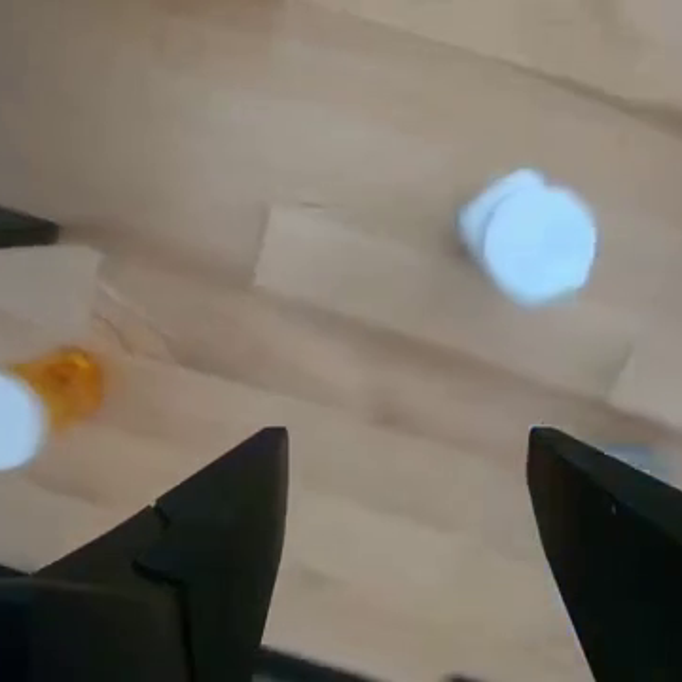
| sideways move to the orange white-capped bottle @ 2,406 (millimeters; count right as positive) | -163 |
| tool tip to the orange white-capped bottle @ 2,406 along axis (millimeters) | 140 |
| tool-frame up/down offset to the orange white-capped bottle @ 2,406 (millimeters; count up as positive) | -61 |
